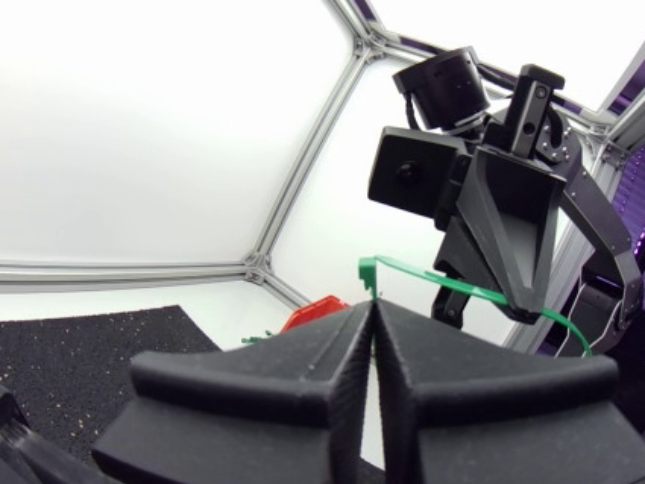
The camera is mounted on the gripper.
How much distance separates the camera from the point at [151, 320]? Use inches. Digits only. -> 22.0
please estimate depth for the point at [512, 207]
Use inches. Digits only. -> 5.7
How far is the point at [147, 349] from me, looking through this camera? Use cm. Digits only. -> 48.8
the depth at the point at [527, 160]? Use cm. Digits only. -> 14.6
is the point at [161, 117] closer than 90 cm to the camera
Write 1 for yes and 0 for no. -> 1
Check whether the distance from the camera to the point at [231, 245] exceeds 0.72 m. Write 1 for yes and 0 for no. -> 1
